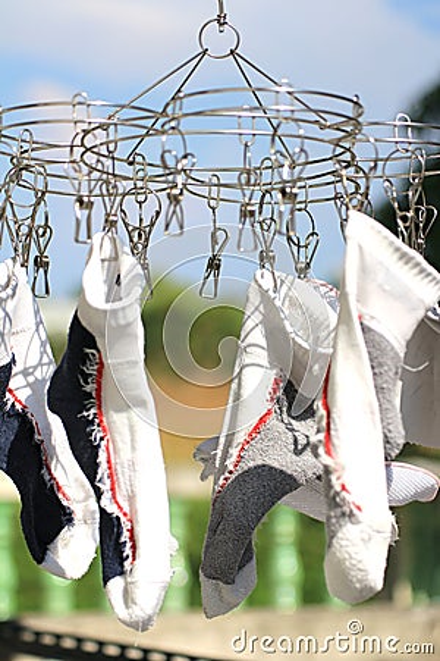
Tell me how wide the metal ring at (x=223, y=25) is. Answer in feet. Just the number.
0.1

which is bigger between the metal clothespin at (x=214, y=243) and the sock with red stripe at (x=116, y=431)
sock with red stripe

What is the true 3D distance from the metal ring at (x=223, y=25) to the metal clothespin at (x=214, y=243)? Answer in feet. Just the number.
0.5

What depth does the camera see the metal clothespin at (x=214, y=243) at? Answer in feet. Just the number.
4.8

